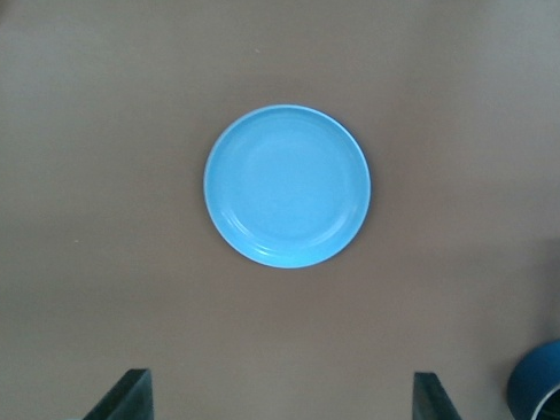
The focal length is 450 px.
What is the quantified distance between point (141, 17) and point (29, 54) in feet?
0.463

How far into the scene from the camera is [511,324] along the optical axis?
57.4cm

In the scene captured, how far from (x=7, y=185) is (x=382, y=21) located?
19.71 inches

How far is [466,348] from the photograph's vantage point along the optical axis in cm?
58.7

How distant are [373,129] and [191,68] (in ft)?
0.743

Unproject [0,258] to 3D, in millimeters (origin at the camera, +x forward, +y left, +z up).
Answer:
(609, 366, -65)

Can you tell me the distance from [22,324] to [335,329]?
0.429 m

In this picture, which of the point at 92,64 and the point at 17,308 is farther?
the point at 17,308

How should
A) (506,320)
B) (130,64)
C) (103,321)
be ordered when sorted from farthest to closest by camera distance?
(103,321), (506,320), (130,64)

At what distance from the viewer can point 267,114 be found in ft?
1.737

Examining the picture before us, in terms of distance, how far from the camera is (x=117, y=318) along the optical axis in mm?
617

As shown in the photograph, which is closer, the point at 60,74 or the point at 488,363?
the point at 60,74

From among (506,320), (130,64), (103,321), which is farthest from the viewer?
(103,321)

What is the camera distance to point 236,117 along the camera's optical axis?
1.776 ft

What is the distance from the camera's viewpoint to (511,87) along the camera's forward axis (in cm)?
50.5

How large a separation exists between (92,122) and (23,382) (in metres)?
0.391

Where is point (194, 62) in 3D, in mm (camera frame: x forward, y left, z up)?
(530, 98, 172)

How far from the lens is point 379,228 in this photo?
558 mm

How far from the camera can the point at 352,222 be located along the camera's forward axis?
0.547m

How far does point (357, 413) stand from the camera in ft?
2.051

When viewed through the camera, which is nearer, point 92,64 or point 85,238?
point 92,64

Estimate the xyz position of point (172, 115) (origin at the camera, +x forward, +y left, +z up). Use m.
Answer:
(0.547, 0.127, 0.113)

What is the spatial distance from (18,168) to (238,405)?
42.9cm
